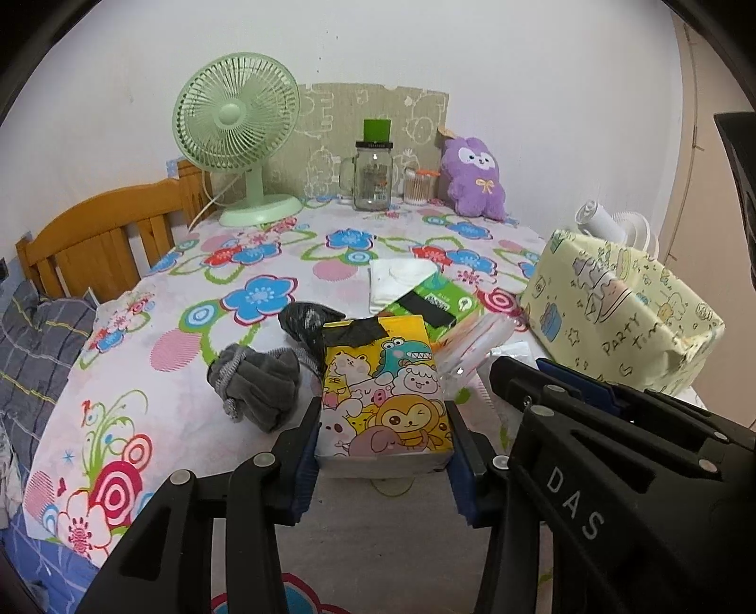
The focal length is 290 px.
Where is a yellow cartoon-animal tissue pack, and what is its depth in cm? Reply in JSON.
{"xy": [384, 421], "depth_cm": 9.9}
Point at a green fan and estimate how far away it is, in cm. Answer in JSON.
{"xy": [237, 109], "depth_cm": 29.9}
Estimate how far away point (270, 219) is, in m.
0.478
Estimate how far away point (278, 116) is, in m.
0.341
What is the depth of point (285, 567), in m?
0.103
